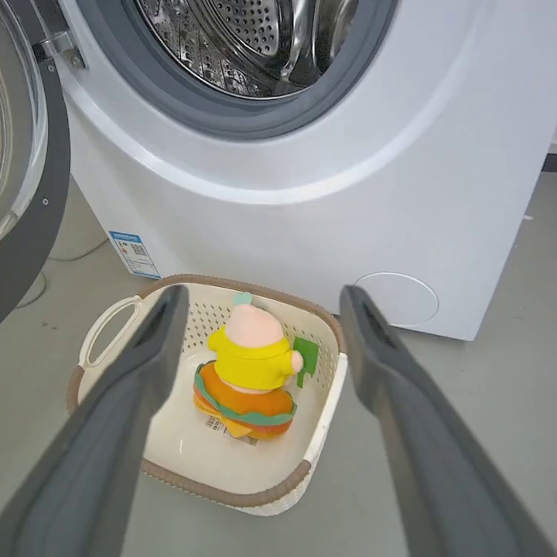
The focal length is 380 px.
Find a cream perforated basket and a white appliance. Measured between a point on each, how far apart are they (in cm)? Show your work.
Cream perforated basket: pixel (249, 473), depth ≈ 47.1 cm
White appliance: pixel (373, 199), depth ≈ 42.3 cm
Difference across the image ≈ 35.7 cm
Depth difference = 47.1 - 42.3 = 4.8 cm
Distance = sqrt(difference across the image^2 + depth difference^2) = sqrt(35.7^2 + 4.8^2) = 36.0 cm
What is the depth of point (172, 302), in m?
0.10
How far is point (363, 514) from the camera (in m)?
0.43
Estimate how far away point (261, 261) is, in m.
0.57
